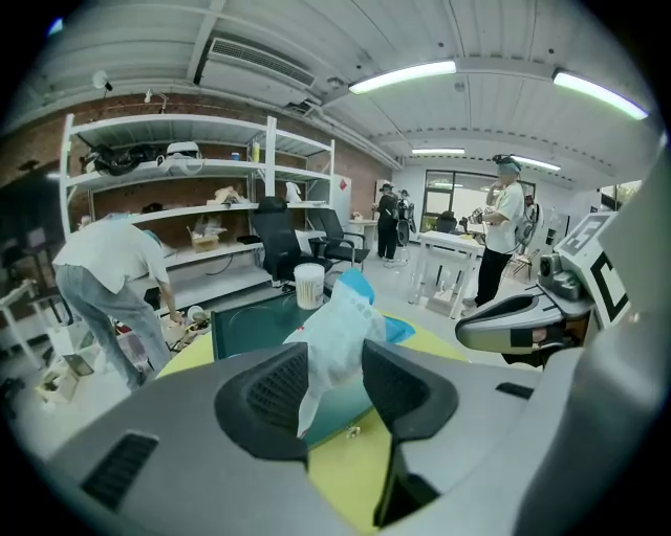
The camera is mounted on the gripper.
1. Depth check: which is nearer the camera, the point at x=415, y=162 or the point at x=426, y=322?
The point at x=426, y=322.
2. Is the point at x=324, y=289 more remote from the camera than the point at x=317, y=125? Return a boolean.
False
3. What is the true 3D distance from the point at x=359, y=178 to the point at x=426, y=322? A rough figure will do.
About 3.9 meters.
4. what is distance of the point at x=359, y=178 to the camera
A rough figure will do.
About 4.0 meters.
